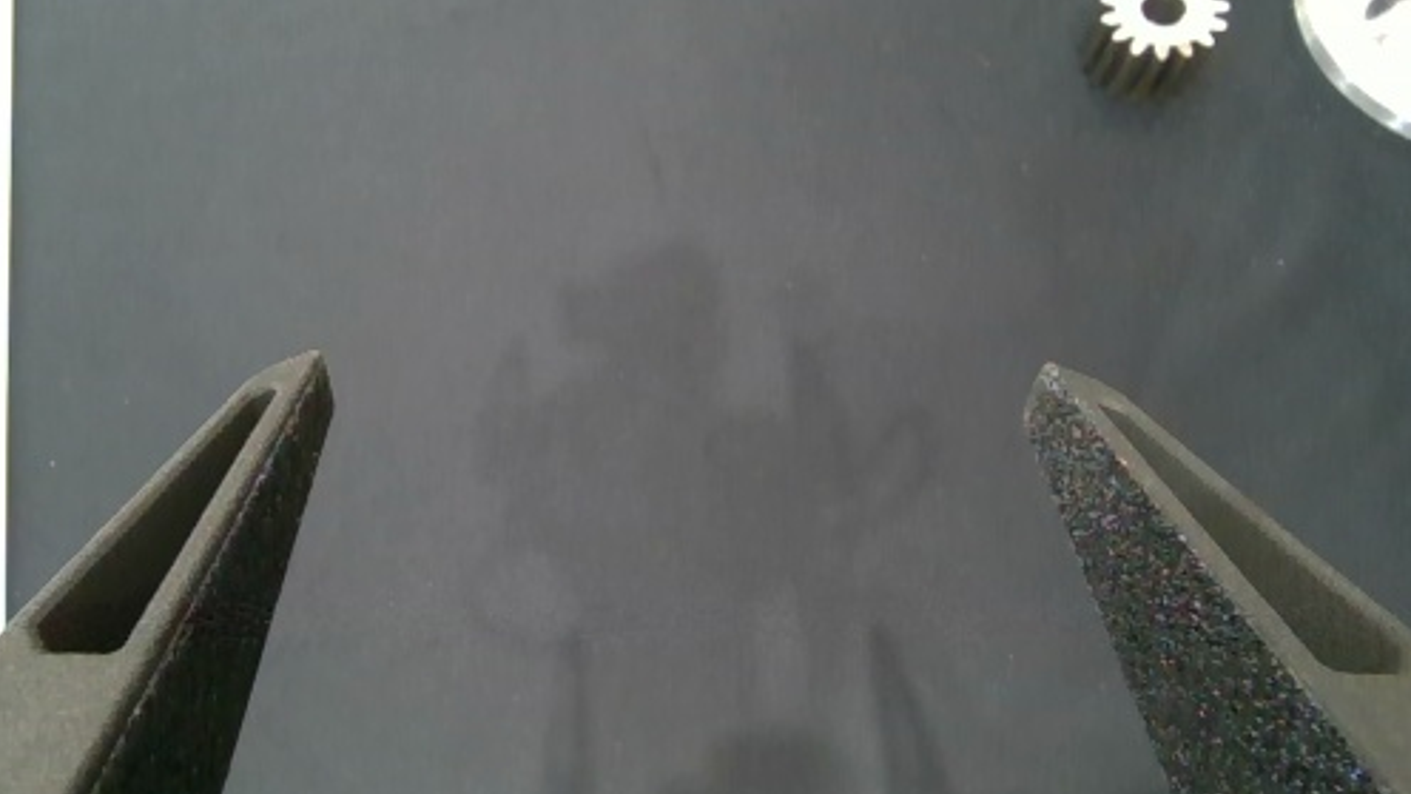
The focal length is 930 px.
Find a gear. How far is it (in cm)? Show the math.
Location: (1156, 27)
Endpoints: (1101, 11), (1211, 48)
Size in the image = √((1211 - 1101)² + (48 - 11)²) = 116 px
Actual size ≈ 3.9 cm
Depth = focal length × actual size / size in the image = 930 × 3.9 / 116 = 31.3 cm
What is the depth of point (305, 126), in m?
0.39
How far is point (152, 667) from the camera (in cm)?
7.4
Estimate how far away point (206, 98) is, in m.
0.41
